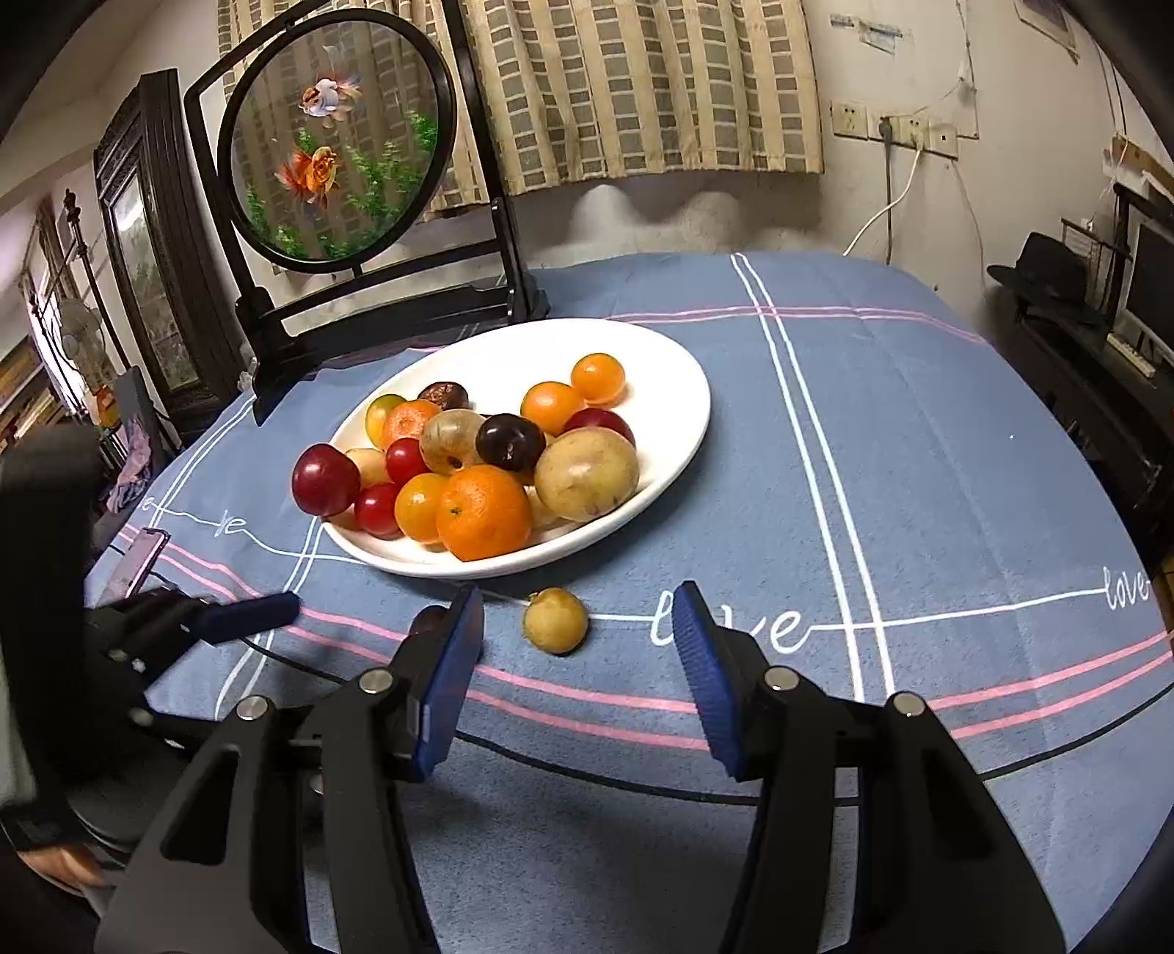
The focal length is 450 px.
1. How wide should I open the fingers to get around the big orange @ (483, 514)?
4 centimetres
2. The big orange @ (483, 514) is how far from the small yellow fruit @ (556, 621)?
5 centimetres
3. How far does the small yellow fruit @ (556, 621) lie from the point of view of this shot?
17 centimetres
